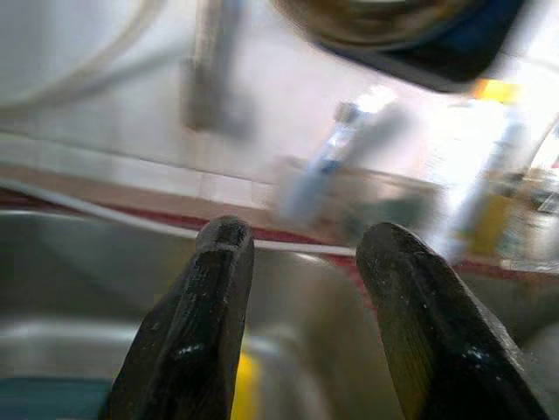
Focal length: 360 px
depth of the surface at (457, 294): 66 millimeters
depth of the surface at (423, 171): 452 millimeters
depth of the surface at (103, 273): 390 millimeters
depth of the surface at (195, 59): 399 millimeters
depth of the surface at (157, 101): 412 millimeters
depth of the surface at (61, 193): 383 millimeters
